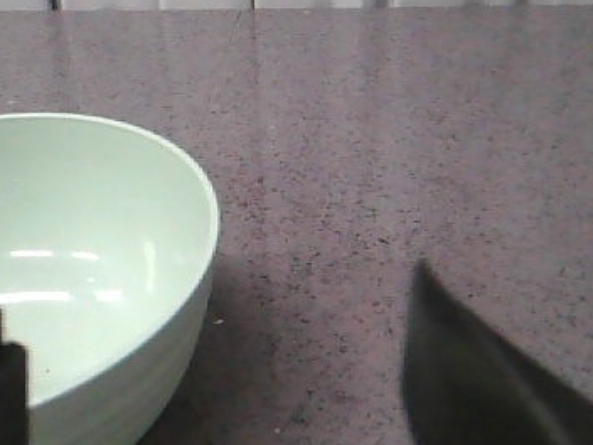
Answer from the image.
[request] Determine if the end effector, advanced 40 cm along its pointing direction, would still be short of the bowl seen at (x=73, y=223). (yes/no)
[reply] no
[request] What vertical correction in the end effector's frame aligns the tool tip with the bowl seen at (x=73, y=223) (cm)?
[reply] 11.5 down
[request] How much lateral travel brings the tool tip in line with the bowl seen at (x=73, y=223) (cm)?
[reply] 6.5 to the left
